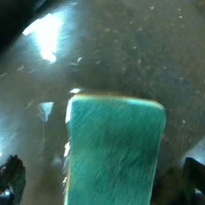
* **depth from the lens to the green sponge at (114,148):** 11 centimetres
